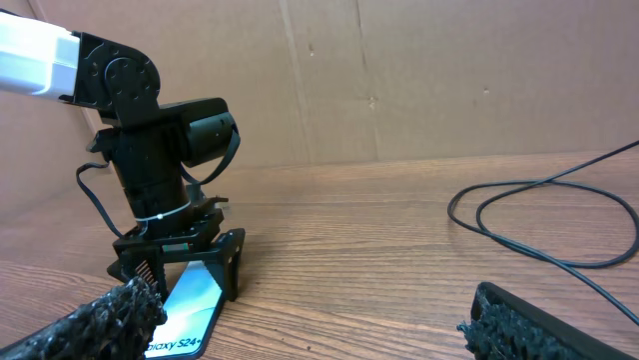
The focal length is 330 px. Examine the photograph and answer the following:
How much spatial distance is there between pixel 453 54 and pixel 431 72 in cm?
4.2

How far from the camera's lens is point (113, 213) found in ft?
2.26

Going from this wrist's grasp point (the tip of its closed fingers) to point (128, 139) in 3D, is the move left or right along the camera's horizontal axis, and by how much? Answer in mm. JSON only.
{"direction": "left", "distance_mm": 175}

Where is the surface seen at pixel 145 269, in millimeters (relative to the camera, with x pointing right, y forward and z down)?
(-185, 347, 98)

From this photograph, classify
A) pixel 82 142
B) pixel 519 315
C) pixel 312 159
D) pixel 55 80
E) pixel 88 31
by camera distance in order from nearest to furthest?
pixel 519 315 → pixel 55 80 → pixel 312 159 → pixel 88 31 → pixel 82 142

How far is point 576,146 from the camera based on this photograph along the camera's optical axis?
0.52 metres

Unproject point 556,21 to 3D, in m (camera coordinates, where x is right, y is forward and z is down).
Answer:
(0.341, 0.456, -0.223)

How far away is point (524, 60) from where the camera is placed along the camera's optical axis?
0.49 metres

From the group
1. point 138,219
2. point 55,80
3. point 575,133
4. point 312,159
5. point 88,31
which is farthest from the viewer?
point 88,31

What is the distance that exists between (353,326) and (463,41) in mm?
451

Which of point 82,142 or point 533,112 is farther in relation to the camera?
point 82,142

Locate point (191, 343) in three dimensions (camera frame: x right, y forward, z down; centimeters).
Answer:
(-12.4, 31.8, 16.3)

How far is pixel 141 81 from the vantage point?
0.939ft

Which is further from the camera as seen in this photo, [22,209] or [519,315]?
[22,209]

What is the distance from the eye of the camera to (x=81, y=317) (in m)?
0.07

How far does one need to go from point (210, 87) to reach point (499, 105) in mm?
566

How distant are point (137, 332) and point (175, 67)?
73.8cm

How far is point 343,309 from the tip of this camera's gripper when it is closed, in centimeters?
26.1

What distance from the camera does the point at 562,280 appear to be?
0.31 m

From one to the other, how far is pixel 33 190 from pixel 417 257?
979 millimetres

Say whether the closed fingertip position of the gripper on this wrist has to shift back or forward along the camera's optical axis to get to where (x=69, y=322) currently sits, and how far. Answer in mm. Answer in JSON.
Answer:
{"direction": "back", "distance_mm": 30}

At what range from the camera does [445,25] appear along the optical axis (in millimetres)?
504

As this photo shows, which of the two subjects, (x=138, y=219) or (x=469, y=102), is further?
(x=469, y=102)

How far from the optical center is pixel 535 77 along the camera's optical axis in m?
0.49

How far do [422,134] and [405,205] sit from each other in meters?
0.17

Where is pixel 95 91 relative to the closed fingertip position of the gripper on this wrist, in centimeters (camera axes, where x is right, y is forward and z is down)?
(-18.6, 17.5, -10.8)

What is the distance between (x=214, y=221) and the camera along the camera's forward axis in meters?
0.35
